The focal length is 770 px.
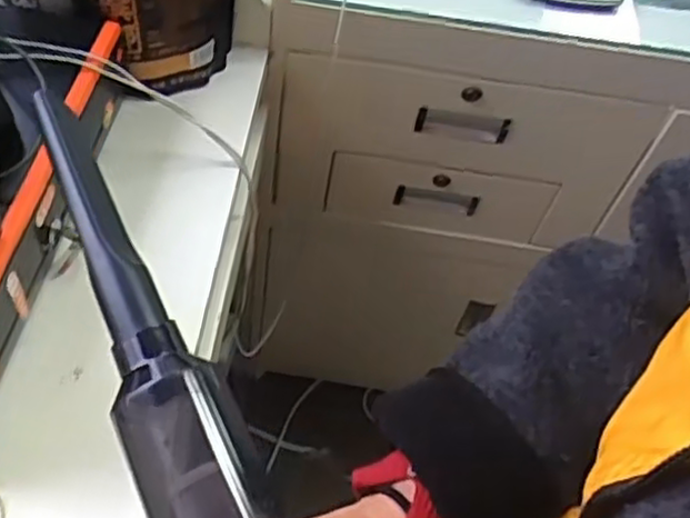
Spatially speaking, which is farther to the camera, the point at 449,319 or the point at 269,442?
the point at 269,442

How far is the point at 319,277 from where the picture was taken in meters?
1.154

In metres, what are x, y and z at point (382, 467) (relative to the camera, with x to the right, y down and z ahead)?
(0.020, 0.113, 0.431)

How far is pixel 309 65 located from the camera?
0.829 metres

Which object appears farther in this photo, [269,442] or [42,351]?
[269,442]

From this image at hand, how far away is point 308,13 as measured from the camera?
2.531 feet

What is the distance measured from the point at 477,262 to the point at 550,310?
2.179 ft

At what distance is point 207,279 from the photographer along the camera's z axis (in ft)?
2.575

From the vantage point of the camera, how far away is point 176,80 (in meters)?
0.748

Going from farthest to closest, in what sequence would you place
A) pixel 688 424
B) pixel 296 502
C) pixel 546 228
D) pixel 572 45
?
pixel 296 502 → pixel 546 228 → pixel 572 45 → pixel 688 424

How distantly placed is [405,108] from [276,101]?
0.148 metres

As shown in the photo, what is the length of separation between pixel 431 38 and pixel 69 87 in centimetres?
36.5

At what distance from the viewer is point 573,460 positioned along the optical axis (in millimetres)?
401

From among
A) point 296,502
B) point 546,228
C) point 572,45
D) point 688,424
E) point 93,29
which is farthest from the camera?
point 296,502

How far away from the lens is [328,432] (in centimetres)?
142.7

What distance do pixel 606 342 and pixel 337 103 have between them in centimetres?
53.2

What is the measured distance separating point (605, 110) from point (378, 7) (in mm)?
272

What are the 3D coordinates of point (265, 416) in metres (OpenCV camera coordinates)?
(-0.149, 0.288, 1.424)

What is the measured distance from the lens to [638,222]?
422 mm

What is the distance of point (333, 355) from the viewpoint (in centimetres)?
131.7

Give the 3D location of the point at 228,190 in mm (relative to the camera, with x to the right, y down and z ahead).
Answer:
(-112, -66, 727)

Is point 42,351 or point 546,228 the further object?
point 546,228

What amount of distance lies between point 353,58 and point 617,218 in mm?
400
